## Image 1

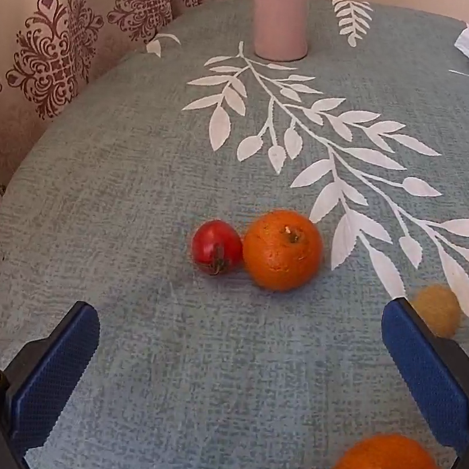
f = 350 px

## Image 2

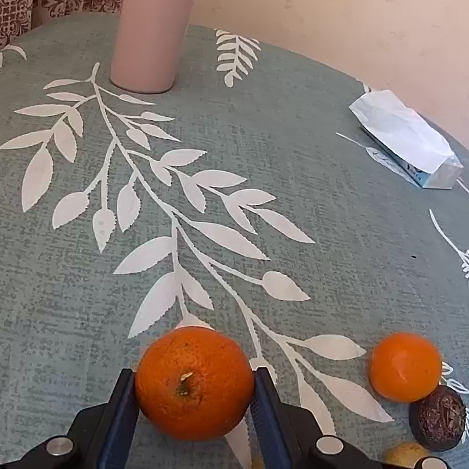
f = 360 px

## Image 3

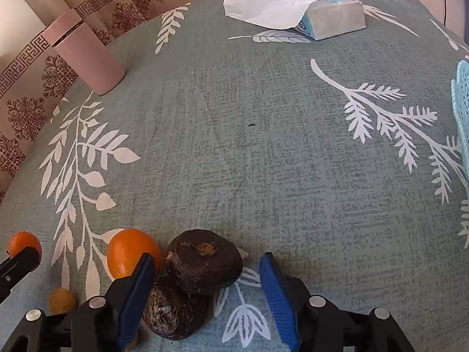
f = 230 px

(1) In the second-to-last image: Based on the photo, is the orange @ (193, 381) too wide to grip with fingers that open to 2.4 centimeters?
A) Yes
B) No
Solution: A)
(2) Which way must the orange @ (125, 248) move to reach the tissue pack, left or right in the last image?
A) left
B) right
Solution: B)
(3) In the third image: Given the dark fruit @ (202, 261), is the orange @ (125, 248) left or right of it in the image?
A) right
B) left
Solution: B)
